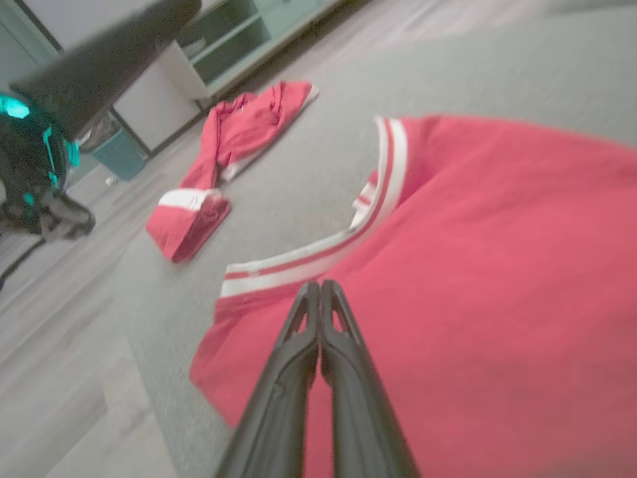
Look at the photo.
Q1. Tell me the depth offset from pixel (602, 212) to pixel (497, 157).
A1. About 3.1 centimeters further away.

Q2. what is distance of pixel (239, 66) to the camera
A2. About 205.1 centimeters from the camera.

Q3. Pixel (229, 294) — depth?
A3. Depth: 16.6 centimeters.

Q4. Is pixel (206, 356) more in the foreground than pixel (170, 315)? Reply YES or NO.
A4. YES

